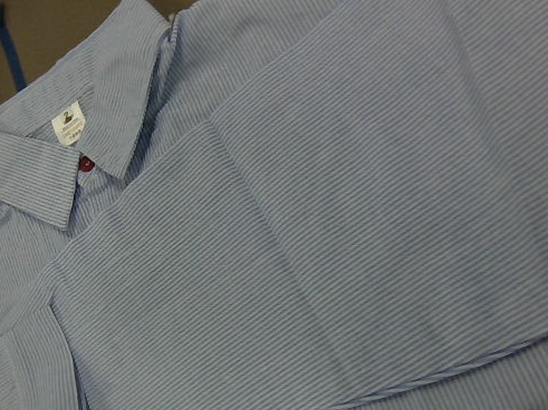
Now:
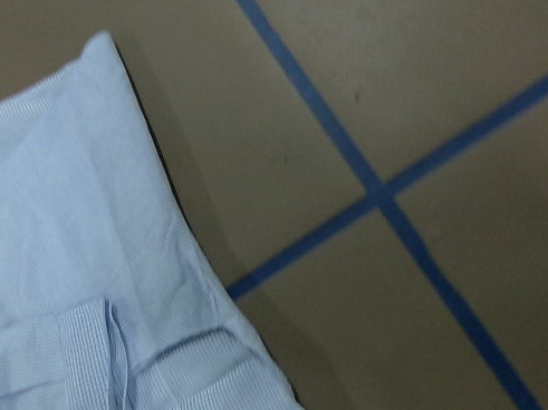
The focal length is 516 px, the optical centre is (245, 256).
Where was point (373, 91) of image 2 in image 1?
out of view
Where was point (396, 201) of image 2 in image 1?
out of view
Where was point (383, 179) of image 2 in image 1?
out of view
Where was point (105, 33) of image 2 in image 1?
out of view
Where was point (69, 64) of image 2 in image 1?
out of view
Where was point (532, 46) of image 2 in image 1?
out of view
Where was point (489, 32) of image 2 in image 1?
out of view
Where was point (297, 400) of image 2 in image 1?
out of view
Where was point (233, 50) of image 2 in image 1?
out of view
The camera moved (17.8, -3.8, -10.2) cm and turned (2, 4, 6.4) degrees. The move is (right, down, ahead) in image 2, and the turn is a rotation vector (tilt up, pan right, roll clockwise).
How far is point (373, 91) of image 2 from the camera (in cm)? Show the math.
Same point in image 1: out of view, so can't triangulate
Estimated depth: about 29.9 cm
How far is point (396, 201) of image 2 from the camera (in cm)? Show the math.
Same point in image 1: out of view, so can't triangulate
Estimated depth: about 28.9 cm
